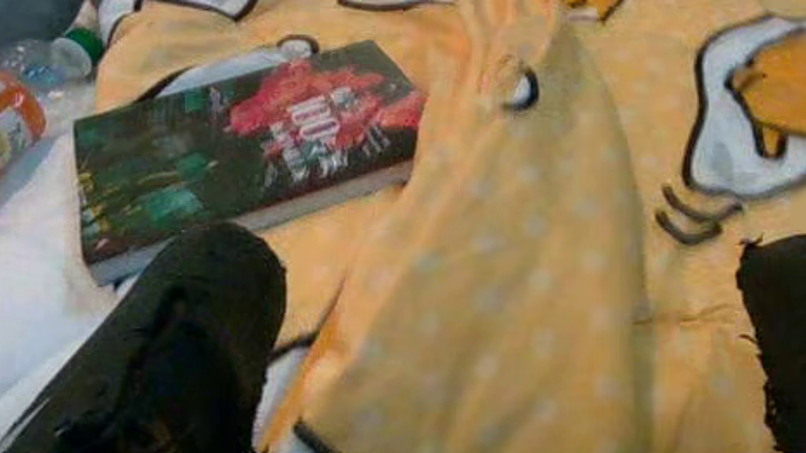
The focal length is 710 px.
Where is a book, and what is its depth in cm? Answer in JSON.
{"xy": [241, 140], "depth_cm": 41.2}
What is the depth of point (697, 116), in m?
0.411
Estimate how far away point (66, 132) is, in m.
0.480
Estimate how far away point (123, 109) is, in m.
0.444
